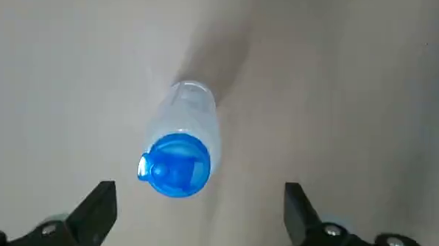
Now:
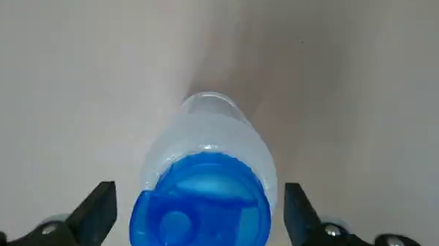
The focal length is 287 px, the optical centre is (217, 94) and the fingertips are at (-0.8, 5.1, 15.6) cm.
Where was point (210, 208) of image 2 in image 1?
[179, 161]
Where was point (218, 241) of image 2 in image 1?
[182, 176]
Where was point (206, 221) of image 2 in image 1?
[177, 167]
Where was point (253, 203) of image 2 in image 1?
[200, 159]
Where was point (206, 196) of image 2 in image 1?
[177, 155]
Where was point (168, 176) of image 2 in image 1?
[157, 145]
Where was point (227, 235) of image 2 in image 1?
[187, 173]
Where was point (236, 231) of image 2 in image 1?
[192, 172]
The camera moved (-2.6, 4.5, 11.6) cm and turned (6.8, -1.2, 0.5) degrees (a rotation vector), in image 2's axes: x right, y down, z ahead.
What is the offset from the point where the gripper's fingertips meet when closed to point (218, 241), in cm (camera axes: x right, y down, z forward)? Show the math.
Match in image 1: (182, 176)
Lens distortion: small
With the camera's turn undone = (182, 176) rotated by (-6.8, 1.2, -0.5) degrees = (188, 214)
Disparity in x = 188 − 218 = -30 px
Pixels from centre = 188 − 217 = -29 px
Depth = (focal length × move right − pixels from centre × move ahead) / disparity = (287 × (-2.6) − (-29) × 11.6) / (-30) = (-746.2 − (-336.4)) / (-30) = -409.8 / (-30) = 13.7 cm
Right of the camera = (x − centre x) × depth / focal length = (218 − 217) × 13.7 / 287 = 0.0 cm
Down from the camera = (y − centre y) × depth / focal length = (241 − 94) × 13.7 / 287 = 7.0 cm
From the fingertips = (right, down, depth) − fingertips = (0.0, 7.0, 13.7) − (-0.8, 5.1, 15.6) = (0.8, 1.9, -1.9) cm
Between the fingers? maybe
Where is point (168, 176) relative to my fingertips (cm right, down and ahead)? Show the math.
Match in image 1: (157, 145)
Lens distortion: small
With the camera's turn undone = (157, 145) rotated by (-6.8, 1.2, -0.5) degrees = (162, 181)
Disparity in x = 162 − 168 = -6 px, too small to triangulate
Estimated depth ≈ 14.3 cm
Right of the camera = (x − centre x) × depth / focal length = (168 − 217) × 14.3 / 287 = -2.4 cm
Down from the camera = (y − centre y) × depth / focal length = (176 − 94) × 14.3 / 287 = 4.1 cm
From the fingertips = (right, down, depth) − fingertips = (-2.4, 4.1, 14.3) − (-0.8, 5.1, 15.6) = (-1.6, -1.0, -1.3) cm
Between the fingers? maybe
